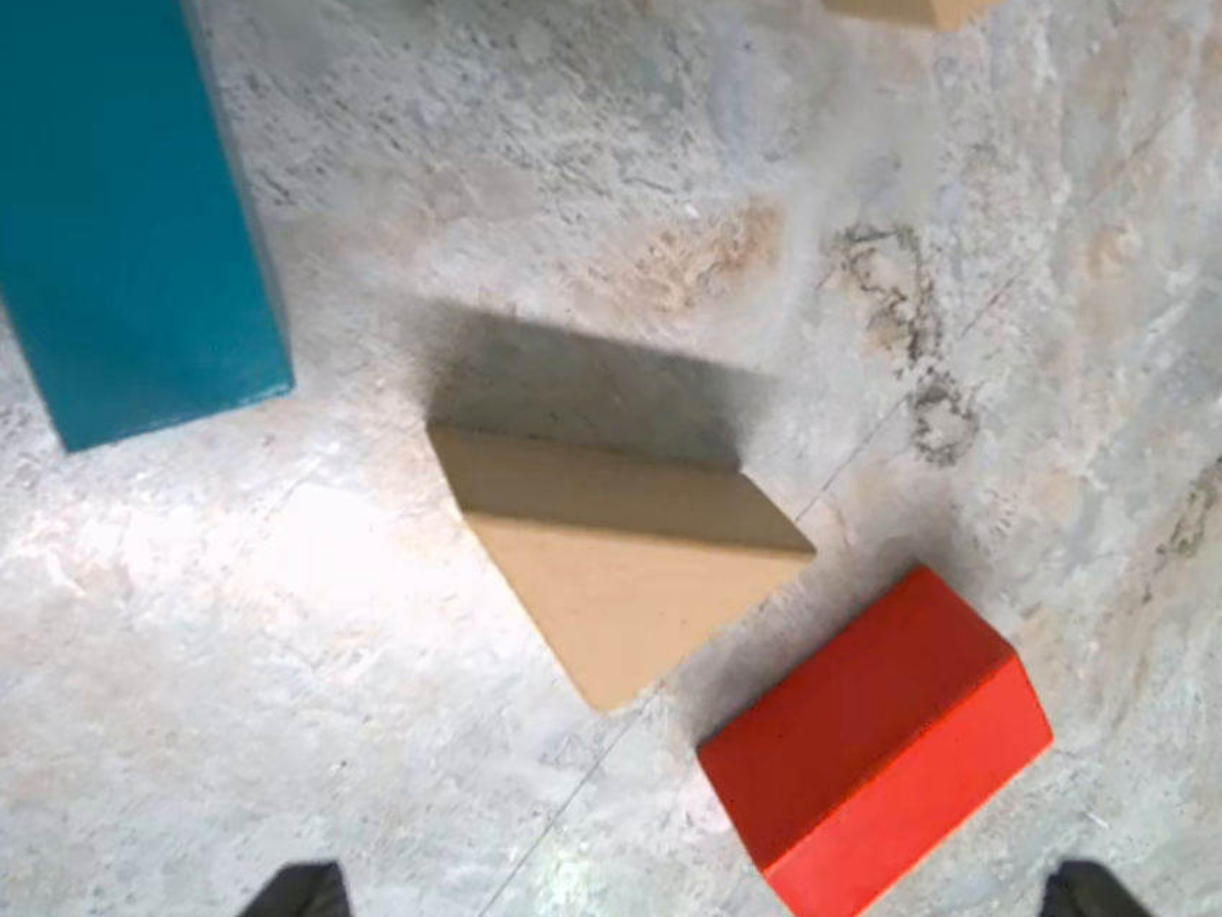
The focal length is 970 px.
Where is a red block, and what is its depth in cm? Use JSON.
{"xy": [897, 727], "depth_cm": 17.4}
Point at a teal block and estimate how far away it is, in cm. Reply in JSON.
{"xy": [35, 15], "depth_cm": 9.0}
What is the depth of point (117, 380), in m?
0.104
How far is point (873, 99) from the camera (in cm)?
15.6
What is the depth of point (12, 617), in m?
0.131
